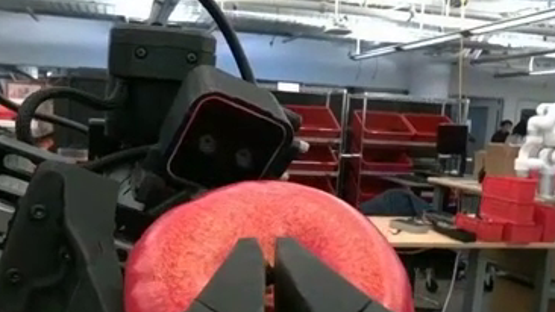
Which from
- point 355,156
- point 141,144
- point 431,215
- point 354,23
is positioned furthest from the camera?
point 354,23

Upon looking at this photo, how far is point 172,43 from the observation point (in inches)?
10.22

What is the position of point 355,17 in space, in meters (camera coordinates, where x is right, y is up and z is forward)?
(0.837, 1.533, 5.645)

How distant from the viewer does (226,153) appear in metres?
0.221

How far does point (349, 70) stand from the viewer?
5.771 metres

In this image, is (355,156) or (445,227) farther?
(355,156)

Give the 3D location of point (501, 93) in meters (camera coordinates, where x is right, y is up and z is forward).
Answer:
(2.528, 0.712, 5.995)

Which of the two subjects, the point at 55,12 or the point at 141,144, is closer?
the point at 141,144

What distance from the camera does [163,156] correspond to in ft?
0.712

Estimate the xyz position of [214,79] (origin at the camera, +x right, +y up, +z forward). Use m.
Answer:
(-0.029, 0.034, 0.218)

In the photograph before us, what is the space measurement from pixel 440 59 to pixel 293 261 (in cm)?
628.7

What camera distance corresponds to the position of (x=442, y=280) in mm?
3710

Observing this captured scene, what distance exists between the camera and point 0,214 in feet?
0.559

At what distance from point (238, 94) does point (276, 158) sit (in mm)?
36

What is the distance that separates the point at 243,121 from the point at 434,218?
3225mm

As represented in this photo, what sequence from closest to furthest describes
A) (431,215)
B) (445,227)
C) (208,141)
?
(208,141)
(445,227)
(431,215)

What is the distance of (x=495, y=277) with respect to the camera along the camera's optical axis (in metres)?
3.780

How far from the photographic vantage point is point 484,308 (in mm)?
3754

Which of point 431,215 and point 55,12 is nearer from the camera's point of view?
point 431,215

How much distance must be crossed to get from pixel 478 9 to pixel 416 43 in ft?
2.290

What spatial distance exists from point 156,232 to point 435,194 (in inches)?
165.01

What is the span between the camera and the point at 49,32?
5031 mm

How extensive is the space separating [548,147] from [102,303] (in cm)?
356.6
